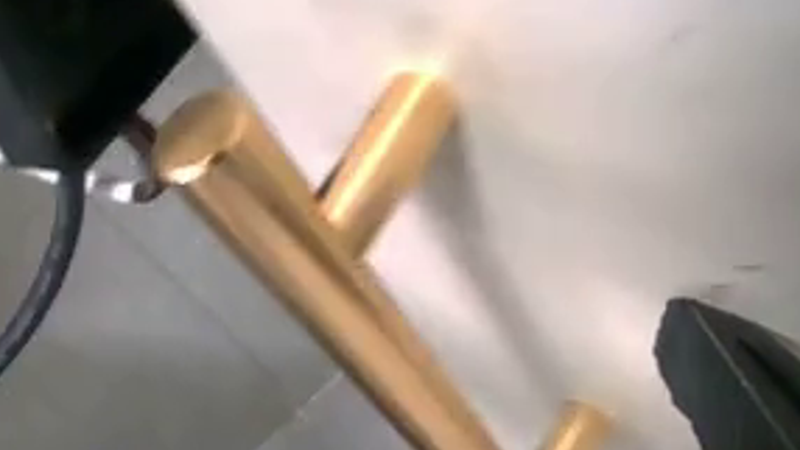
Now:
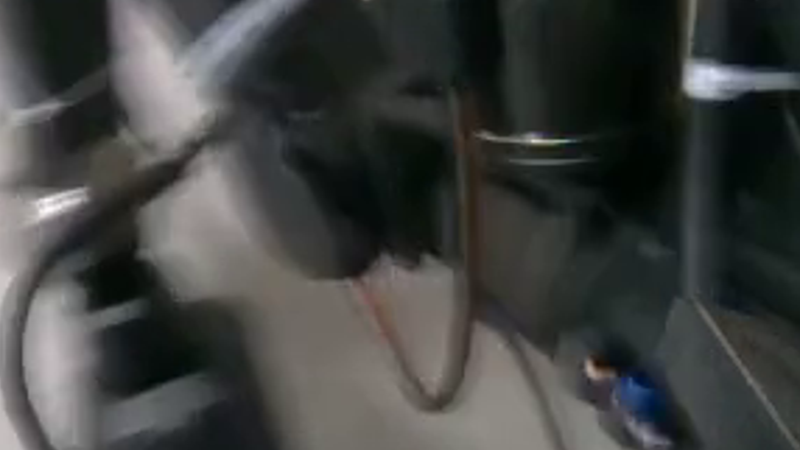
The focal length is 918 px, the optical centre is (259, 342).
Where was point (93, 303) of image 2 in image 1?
out of view
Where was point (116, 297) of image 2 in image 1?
out of view
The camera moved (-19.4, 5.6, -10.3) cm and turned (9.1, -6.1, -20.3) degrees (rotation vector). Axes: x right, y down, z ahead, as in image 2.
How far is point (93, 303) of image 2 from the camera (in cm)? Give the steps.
Same point in image 1: out of view, so can't triangulate
Depth by eye: about 60.1 cm
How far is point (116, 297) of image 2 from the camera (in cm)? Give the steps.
Same point in image 1: out of view, so can't triangulate
Depth by eye: about 60.0 cm
